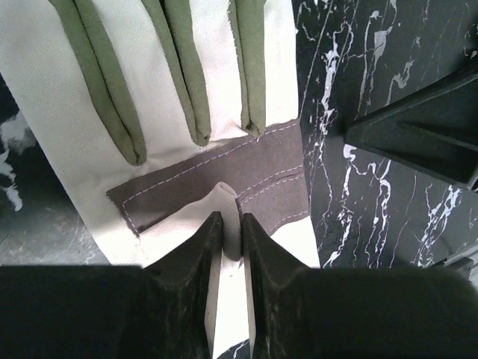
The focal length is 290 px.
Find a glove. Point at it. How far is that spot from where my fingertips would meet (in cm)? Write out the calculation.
Where the fingertips would meet: at (231, 219), depth ~ 14.9 cm
Glove: at (148, 99), depth ~ 13.6 cm
Ahead = object depth - fingertip depth = 13.6 - 14.9 = -1.3 cm
Right of the fingertips ~ -3.9 cm
Down from the fingertips ~ -5.7 cm
Total distance = sqrt(ahead**2 + right**2 + down**2) = sqrt((-1.3)**2 + (-3.9)**2 + (-5.7)**2) = 7.0 cm
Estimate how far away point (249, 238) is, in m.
0.107
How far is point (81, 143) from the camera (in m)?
0.129
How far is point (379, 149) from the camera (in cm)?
19.7
